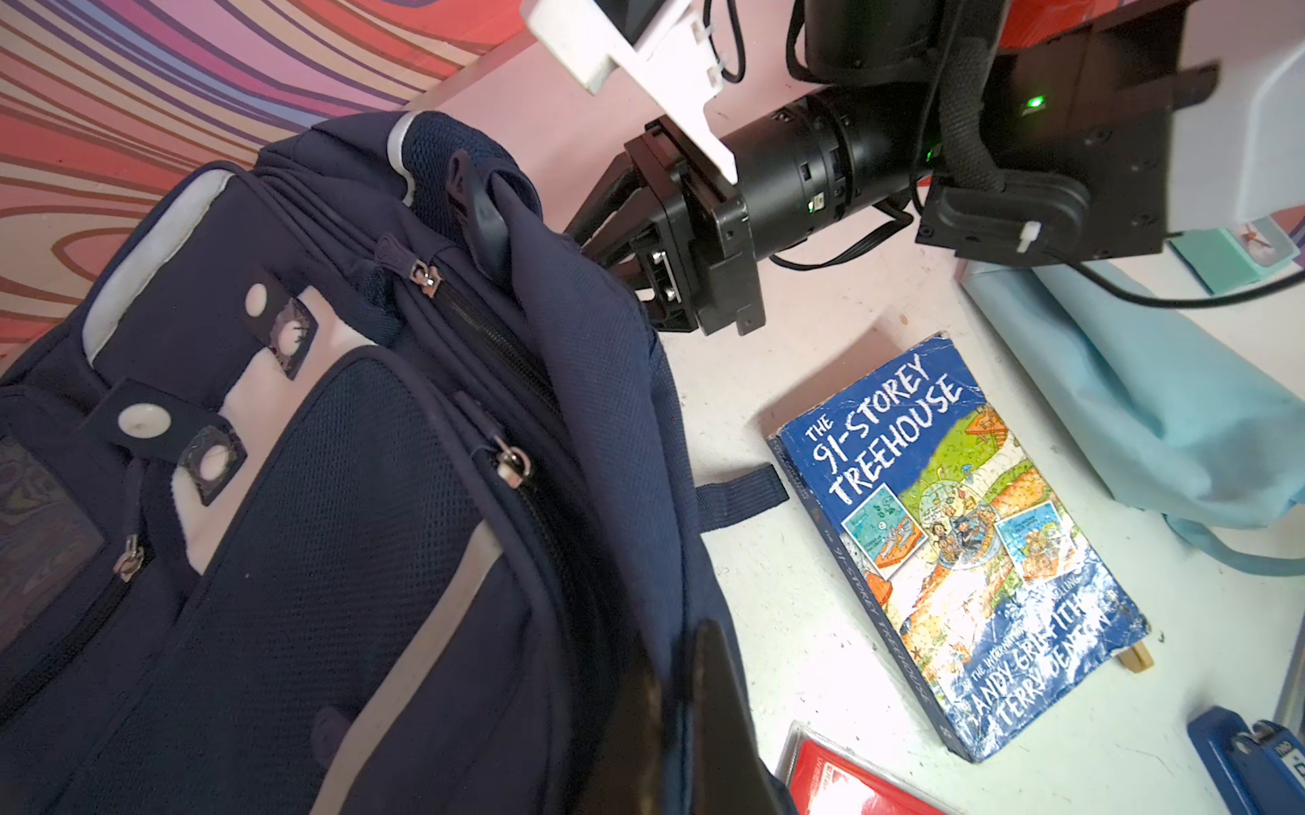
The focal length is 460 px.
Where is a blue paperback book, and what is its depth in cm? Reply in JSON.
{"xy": [994, 601], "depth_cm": 26.2}
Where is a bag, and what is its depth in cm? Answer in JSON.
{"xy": [437, 397], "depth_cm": 13.8}
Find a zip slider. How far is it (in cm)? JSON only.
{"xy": [129, 564], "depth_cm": 19.0}
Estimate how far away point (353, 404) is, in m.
0.153
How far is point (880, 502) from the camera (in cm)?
27.5
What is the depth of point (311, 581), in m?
0.146
